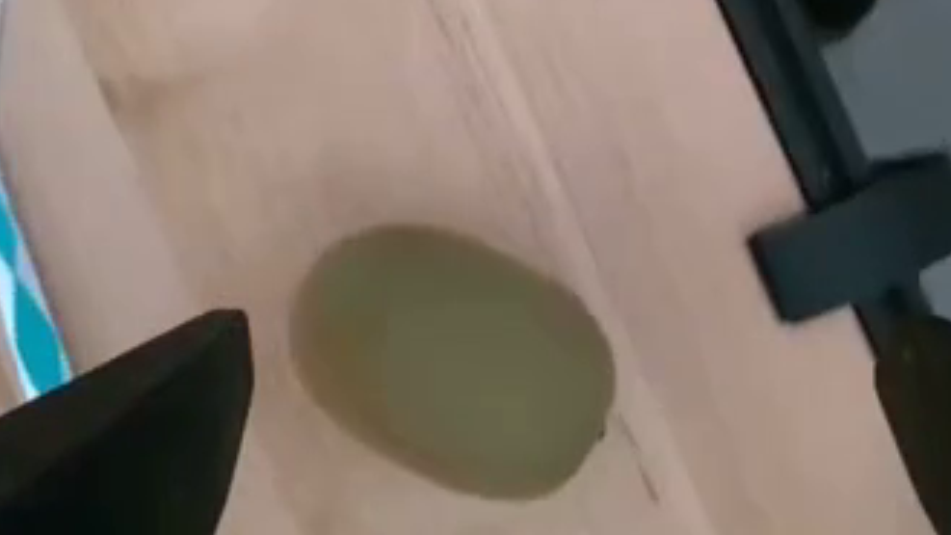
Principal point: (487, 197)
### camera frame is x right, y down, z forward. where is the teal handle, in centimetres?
(-10.9, 1.4, 21.0)

